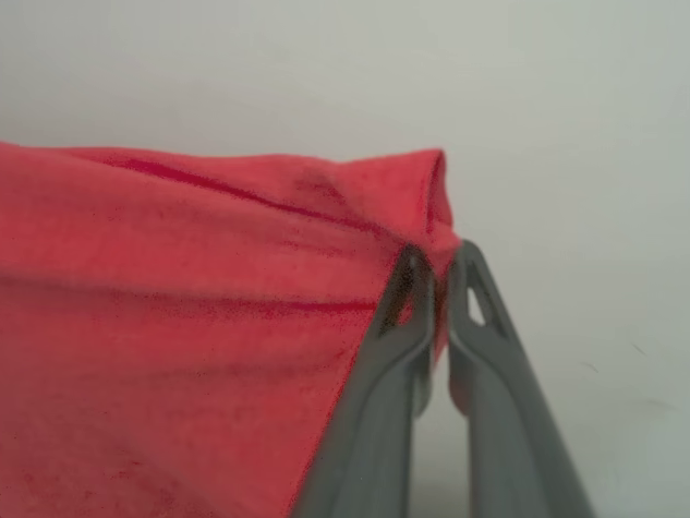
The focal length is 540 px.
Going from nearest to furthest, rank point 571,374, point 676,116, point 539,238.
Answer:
1. point 676,116
2. point 539,238
3. point 571,374

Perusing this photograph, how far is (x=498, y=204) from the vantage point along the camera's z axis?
0.970 ft

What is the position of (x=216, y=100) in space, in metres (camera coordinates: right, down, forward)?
(-0.074, -0.093, 0.324)

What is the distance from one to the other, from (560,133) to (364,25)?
123mm

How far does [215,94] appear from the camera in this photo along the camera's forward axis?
12.71 inches

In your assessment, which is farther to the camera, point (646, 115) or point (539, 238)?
point (539, 238)

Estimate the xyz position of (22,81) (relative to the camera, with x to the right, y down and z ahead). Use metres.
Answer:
(-0.194, -0.109, 0.350)

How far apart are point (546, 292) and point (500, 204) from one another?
0.225 feet

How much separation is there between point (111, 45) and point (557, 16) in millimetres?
255

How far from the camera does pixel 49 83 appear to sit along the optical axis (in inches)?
13.62

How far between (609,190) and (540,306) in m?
0.089

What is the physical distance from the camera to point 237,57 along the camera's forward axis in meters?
0.313

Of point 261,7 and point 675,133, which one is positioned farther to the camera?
point 261,7

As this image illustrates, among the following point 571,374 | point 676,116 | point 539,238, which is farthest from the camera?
point 571,374

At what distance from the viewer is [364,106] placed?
0.298m

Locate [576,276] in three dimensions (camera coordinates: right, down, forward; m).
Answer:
(0.140, 0.011, 0.308)

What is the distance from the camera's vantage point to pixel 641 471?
39.2 centimetres

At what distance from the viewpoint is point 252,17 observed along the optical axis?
30.4cm

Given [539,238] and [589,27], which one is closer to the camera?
[589,27]

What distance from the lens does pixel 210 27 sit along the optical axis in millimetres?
312

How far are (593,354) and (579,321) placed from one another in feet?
0.104

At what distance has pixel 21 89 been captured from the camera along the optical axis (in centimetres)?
35.1

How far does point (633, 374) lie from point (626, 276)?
8.4cm
